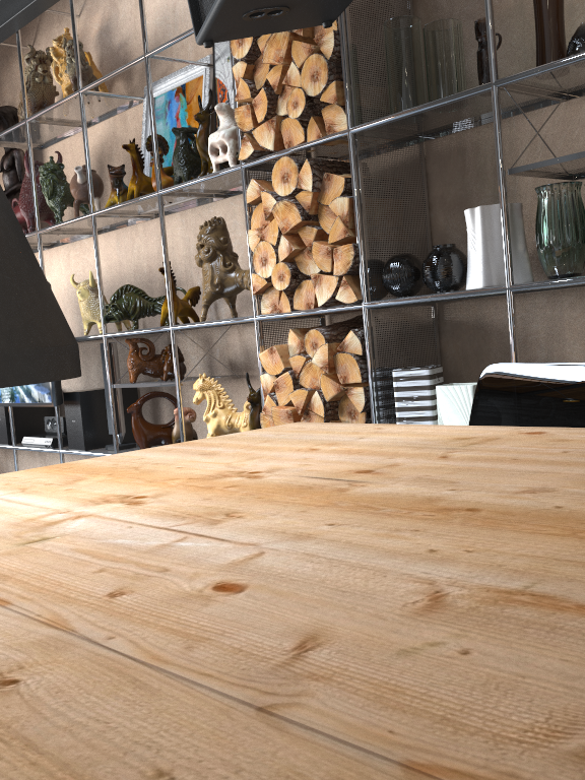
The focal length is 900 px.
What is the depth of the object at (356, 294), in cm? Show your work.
Edge pixels: (337, 291), (385, 290)
True size ≈ 16.6 cm
Size in the image = sqrt((385 - 337)^2 + (291 - 290)^2) = 48 px
Distance = focal length * true size / size in the image = 900 * 16.6 / 48 = 311.3 cm
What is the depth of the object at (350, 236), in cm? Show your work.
Edge pixels: (332, 225), (402, 236)
True size ≈ 24.7 cm
Size in the image = sqrt((402 - 332)^2 + (236 - 225)^2) = 71 px
Distance = focal length * true size / size in the image = 900 * 24.7 / 71 = 313.1 cm
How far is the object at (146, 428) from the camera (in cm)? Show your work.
Edge pixels: (151, 391), (151, 446)
True size ≈ 25.9 cm
Size in the image = 446 - 391 = 55 px
Distance = focal length * true size / size in the image = 900 * 25.9 / 55 = 423.8 cm
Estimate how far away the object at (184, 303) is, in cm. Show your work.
Edge pixels: (171, 267), (166, 324)
True size ≈ 25.7 cm
Size in the image = sqrt((171 - 166)^2 + (324 - 267)^2) = 57 px
Distance = focal length * true size / size in the image = 900 * 25.7 / 57 = 405.8 cm
